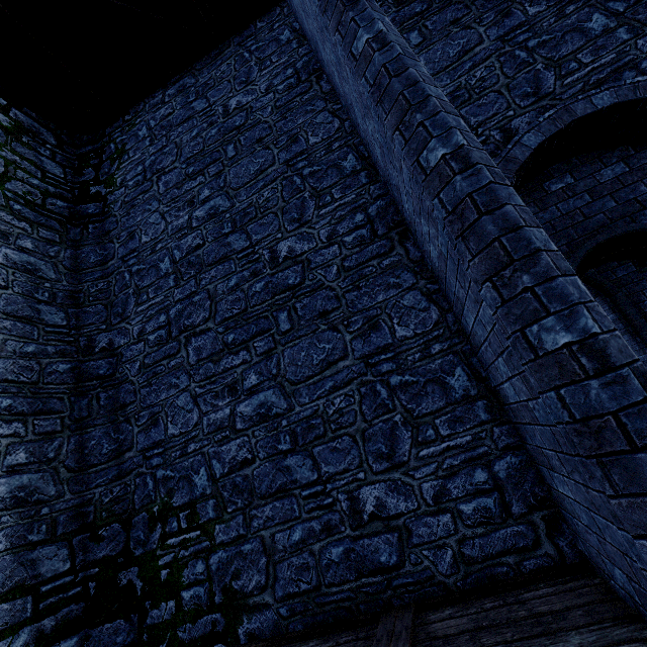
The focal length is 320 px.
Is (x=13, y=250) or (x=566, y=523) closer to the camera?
(x=566, y=523)

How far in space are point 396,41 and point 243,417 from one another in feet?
14.2

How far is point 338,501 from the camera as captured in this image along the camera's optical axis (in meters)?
3.63

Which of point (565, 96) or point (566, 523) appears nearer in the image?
point (566, 523)

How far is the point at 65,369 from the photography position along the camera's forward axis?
201 inches

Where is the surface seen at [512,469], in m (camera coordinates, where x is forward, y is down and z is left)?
(3.18, 1.44, -1.86)

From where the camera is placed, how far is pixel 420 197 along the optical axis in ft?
9.45

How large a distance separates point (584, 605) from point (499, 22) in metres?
6.80

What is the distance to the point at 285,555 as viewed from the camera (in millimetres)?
3656

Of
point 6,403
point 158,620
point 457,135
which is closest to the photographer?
point 457,135

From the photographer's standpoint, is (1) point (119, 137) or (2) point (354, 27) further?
(1) point (119, 137)

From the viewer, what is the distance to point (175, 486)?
4.35 meters

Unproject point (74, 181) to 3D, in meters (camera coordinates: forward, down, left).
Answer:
(6.90, -3.03, 5.31)

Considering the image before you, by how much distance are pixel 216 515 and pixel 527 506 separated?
3475mm

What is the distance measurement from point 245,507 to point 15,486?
288 cm

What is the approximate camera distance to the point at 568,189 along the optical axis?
14.3 ft

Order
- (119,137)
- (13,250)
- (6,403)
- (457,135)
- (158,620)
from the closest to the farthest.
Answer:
(457,135) < (158,620) < (6,403) < (13,250) < (119,137)

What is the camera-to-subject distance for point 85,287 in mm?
5863

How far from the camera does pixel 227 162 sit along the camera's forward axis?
5.75 metres

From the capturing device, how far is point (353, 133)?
4977 mm

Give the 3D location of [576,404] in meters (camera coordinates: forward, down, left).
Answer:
(1.75, 0.44, -1.37)

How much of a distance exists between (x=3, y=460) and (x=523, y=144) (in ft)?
24.6

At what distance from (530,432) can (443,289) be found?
1.67 meters
